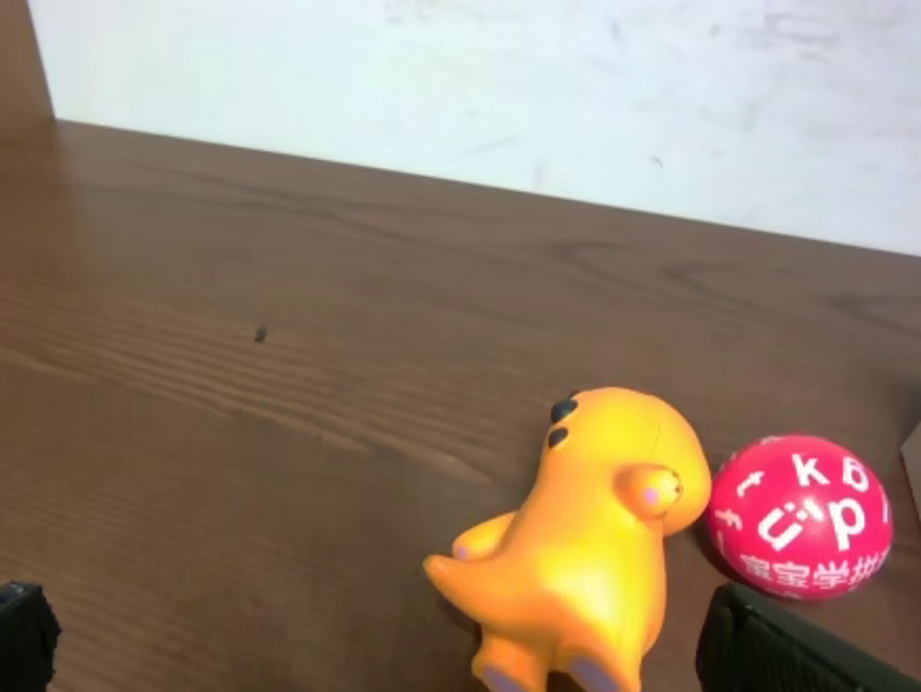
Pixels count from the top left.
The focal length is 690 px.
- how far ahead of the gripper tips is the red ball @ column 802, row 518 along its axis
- 12.8 cm
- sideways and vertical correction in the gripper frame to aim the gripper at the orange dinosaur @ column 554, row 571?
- right: 5.9 cm and down: 7.4 cm
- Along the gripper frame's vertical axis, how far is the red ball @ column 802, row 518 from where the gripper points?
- down: 8.1 cm
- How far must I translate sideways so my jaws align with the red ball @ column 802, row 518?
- right: 15.8 cm
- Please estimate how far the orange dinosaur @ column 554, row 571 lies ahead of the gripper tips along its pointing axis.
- 9.3 cm
